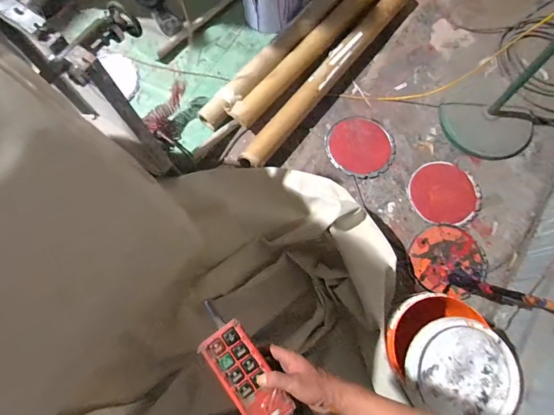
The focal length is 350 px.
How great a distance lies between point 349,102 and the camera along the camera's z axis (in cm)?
170.0

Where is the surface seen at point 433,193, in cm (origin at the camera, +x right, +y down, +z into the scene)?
(70.5, -6.2, 160.0)

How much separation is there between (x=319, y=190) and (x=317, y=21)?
83.5 cm

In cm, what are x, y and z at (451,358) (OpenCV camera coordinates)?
(51.6, 44.7, 105.0)

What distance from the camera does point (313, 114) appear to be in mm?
1665

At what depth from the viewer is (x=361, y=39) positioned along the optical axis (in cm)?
167.4

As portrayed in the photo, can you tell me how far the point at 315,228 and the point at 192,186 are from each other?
0.486 meters

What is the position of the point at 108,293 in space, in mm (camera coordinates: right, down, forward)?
(-551, 282, 1160)

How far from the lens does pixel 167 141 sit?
1.553 m

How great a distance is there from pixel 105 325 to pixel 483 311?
4.921 ft

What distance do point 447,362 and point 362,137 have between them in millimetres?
1052

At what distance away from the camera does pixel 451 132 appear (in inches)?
68.16

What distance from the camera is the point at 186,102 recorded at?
171.7 cm

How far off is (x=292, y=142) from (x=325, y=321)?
2.632 ft

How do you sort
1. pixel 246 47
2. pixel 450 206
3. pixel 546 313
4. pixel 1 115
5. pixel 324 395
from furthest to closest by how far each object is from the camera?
pixel 246 47 → pixel 450 206 → pixel 546 313 → pixel 324 395 → pixel 1 115

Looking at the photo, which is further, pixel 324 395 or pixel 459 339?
pixel 459 339

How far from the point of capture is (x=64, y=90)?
1.212 m

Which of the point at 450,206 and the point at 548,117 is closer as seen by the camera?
the point at 450,206

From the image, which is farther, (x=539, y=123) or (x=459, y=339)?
(x=539, y=123)

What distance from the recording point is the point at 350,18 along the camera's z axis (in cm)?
165.4

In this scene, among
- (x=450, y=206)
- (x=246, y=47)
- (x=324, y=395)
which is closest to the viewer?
(x=324, y=395)

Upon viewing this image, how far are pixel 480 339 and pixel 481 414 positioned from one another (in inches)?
8.10

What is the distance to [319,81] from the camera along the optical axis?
5.346 ft
